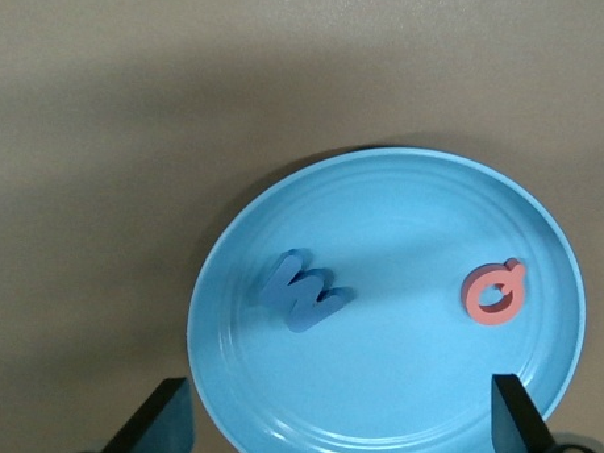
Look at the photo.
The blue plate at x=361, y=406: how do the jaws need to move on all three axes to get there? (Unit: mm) 3 mm right, 71 mm down and 113 mm forward
